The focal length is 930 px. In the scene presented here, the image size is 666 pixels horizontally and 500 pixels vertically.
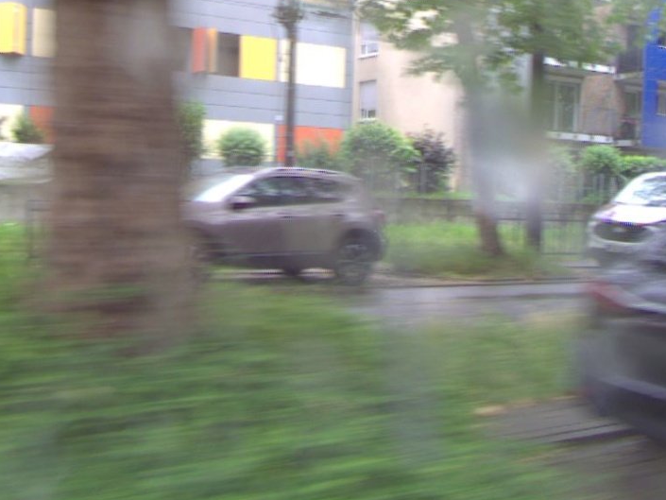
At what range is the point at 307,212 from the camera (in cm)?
1299

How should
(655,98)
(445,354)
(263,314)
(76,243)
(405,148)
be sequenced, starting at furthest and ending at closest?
(655,98)
(405,148)
(445,354)
(263,314)
(76,243)

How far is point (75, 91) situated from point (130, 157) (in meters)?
0.35

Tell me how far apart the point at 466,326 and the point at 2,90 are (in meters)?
21.7

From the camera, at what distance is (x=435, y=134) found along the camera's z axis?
30.7m

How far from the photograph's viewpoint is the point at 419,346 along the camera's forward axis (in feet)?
18.5

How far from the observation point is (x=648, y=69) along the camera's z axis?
40.4 m

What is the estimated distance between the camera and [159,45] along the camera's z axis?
12.6 feet

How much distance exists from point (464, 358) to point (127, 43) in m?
3.59

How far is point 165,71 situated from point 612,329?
2426mm

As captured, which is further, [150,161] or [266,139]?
[266,139]

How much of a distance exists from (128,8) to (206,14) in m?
26.7

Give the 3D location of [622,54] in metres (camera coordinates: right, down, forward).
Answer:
(12.23, -8.09, 40.80)

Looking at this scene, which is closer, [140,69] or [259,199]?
[140,69]

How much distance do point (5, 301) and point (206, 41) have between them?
1041 inches

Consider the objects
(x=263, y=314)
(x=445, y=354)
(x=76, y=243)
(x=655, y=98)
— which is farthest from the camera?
(x=655, y=98)

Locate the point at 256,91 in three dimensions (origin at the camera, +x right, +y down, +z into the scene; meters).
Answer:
(-2.60, -5.12, 30.91)

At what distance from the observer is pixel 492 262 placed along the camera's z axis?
15575 mm

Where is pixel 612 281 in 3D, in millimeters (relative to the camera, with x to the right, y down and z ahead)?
(1367, 143, 4773)

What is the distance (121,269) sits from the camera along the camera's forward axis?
3794mm

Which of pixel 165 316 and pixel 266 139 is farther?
pixel 266 139

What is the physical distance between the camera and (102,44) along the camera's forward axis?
3.73 meters

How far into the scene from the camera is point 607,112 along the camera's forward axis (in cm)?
4147
